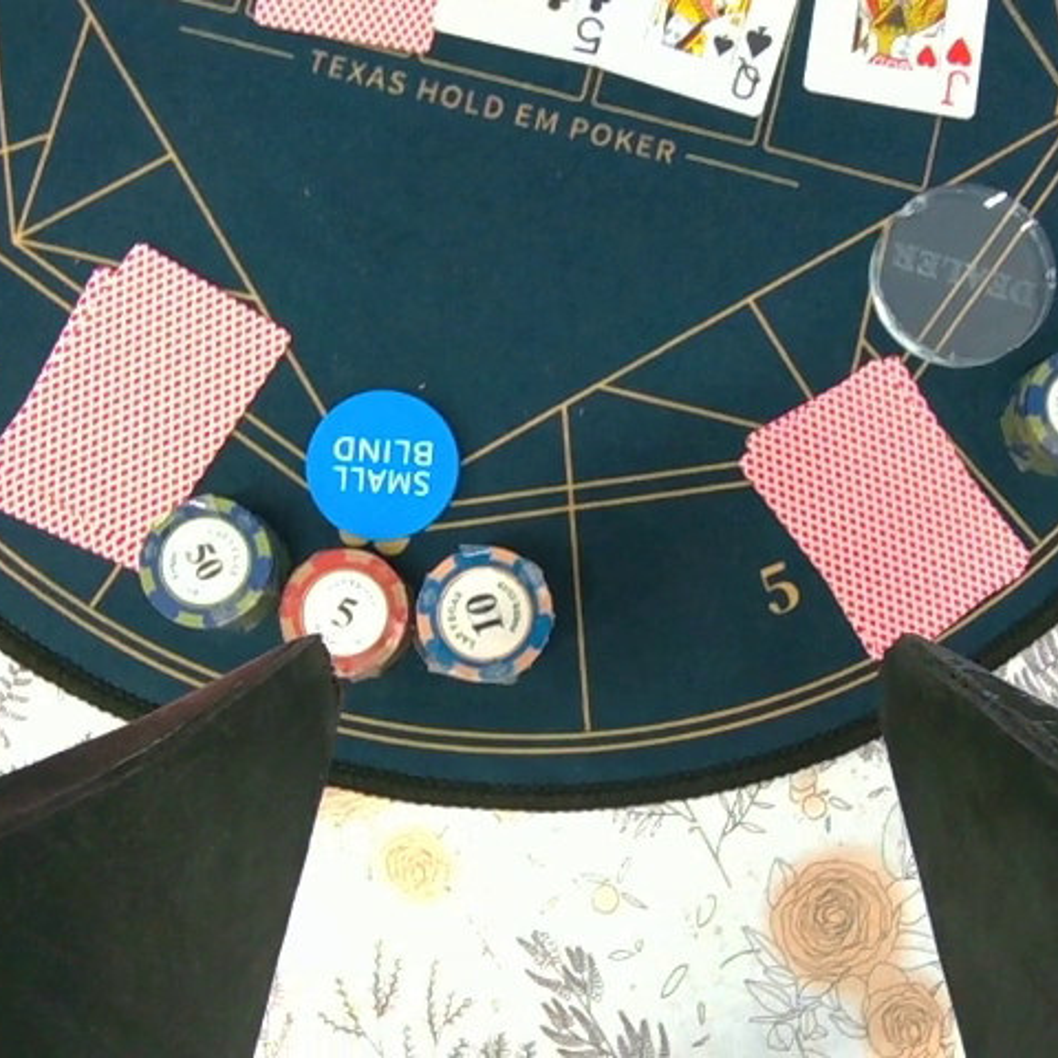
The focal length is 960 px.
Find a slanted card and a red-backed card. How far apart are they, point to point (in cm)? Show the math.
Slanted card: at (895, 49), depth ≈ 34.3 cm
Red-backed card: at (895, 527), depth ≈ 32.6 cm
Difference in the image plane ≈ 17.4 cm
Depth difference = 34.3 - 32.6 = 1.7 cm
Total distance = sqrt(difference in the image plane^2 + depth difference^2) = sqrt(17.4^2 + 1.7^2) = 17.5 cm
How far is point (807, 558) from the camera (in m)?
0.324
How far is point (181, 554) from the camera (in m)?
0.291
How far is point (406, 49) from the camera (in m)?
0.334
